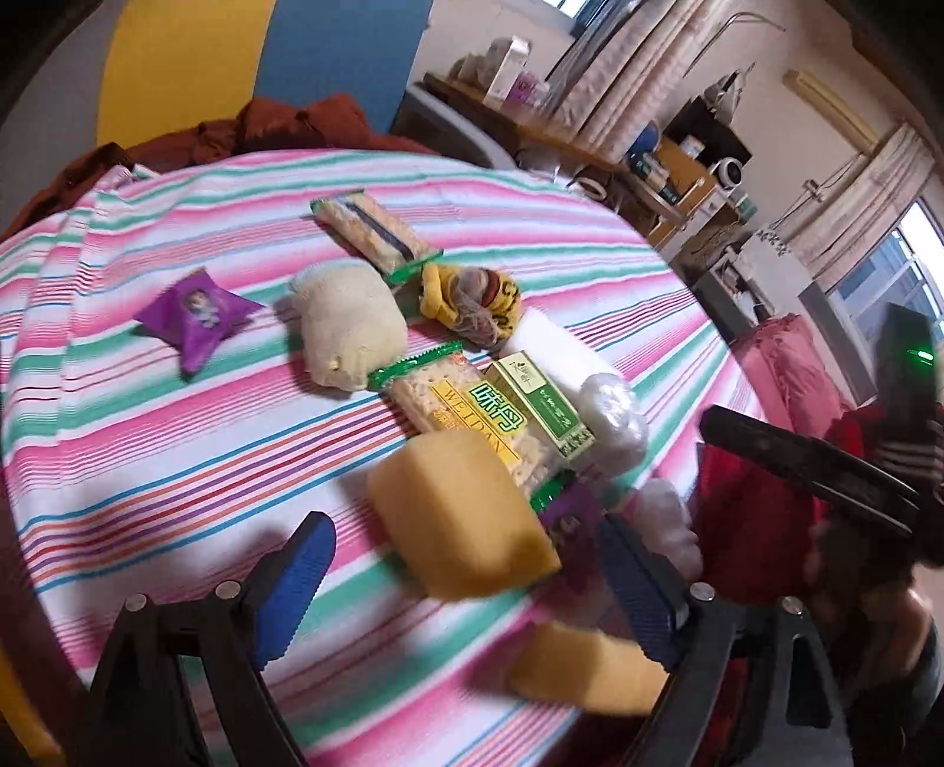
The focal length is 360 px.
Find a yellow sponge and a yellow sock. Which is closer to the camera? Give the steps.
Yellow sponge: pixel (461, 520), depth ≈ 12.2 cm
Yellow sock: pixel (472, 301), depth ≈ 21.1 cm
Compare the depths: 12.2 < 21.1
Answer: yellow sponge
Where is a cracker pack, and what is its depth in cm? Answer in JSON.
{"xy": [455, 407], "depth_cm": 18.3}
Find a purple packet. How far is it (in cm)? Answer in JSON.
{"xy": [198, 313], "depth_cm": 14.0}
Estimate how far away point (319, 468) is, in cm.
15.9
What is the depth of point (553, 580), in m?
0.175
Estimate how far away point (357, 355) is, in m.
0.168
